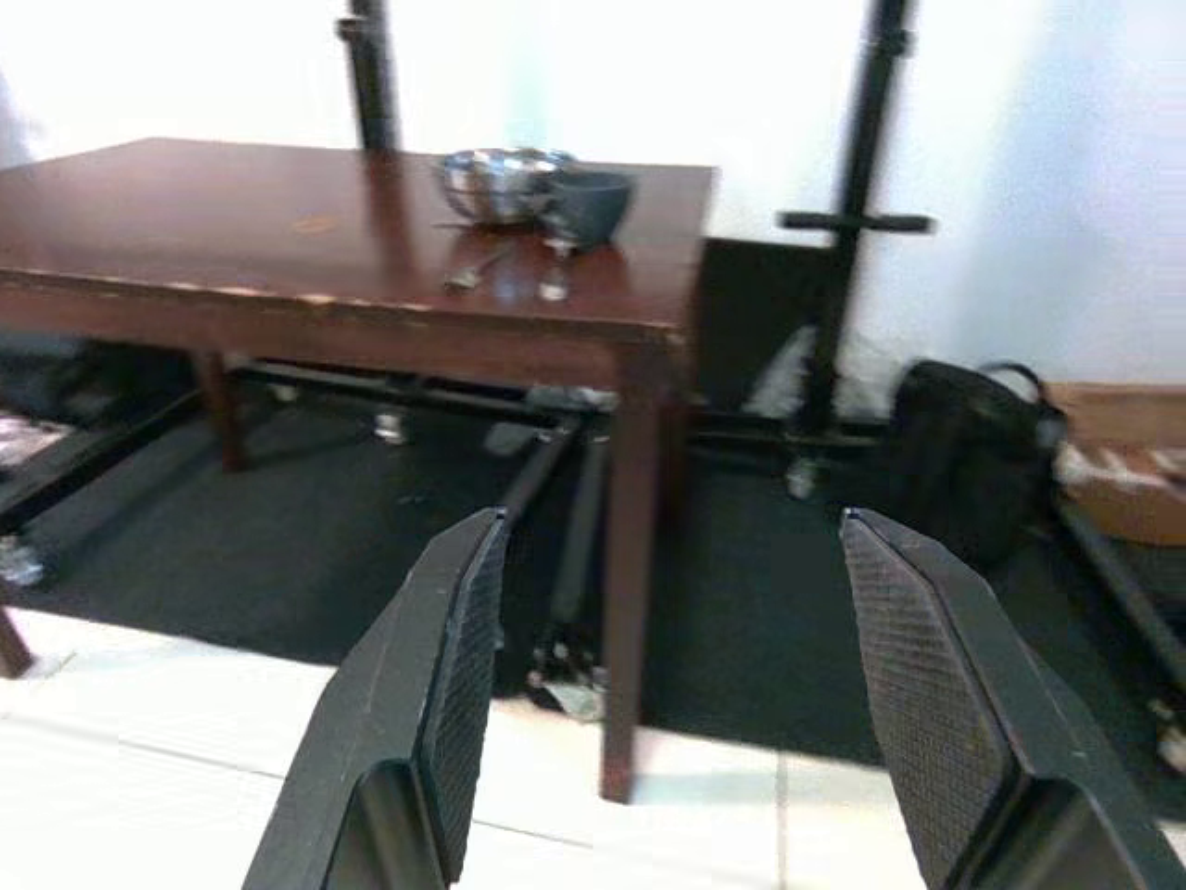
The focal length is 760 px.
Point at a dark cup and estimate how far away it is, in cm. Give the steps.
Pixel: (590, 199)
Opposite edges: (551, 199), (623, 215)
Size in the image = sqrt((623 - 551)^2 + (215 - 199)^2) = 74 px
Physical size: about 7.5 cm
Distance = focal length * physical size / size in the image = 760 * 7.5 / 74 = 77.0 cm
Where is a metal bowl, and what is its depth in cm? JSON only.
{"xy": [495, 186], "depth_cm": 79.6}
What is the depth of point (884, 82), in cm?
112.4
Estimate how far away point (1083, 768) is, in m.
0.065
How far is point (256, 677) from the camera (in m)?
1.067
